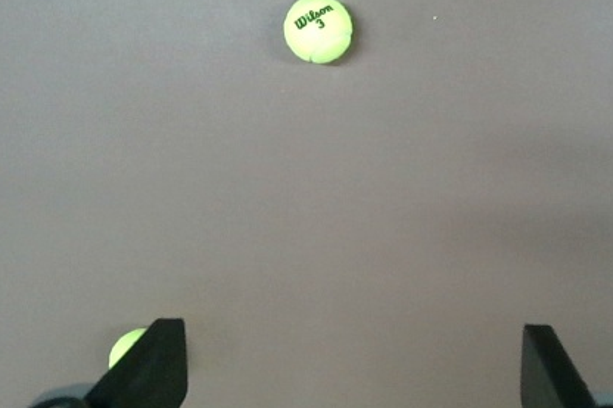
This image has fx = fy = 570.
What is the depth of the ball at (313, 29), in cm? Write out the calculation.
Physical size ~ 6.5 cm
Edge pixels: (285, 29), (351, 29)
Size in the image = 351 - 285 = 66 px
Distance = focal length * physical size / size in the image = 570 * 6.5 / 66 = 56.1 cm
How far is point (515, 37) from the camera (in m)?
0.614
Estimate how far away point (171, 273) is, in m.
0.653
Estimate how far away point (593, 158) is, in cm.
63.2
